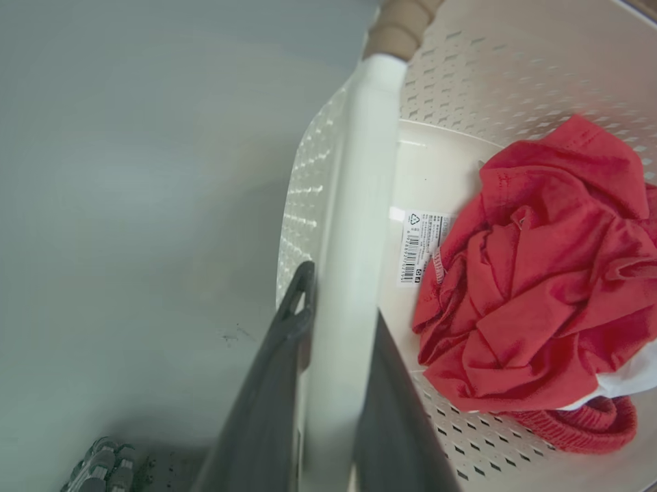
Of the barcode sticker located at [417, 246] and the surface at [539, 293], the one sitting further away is the barcode sticker located at [417, 246].
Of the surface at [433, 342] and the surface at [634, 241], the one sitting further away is the surface at [433, 342].
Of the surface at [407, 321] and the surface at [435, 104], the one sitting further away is the surface at [407, 321].
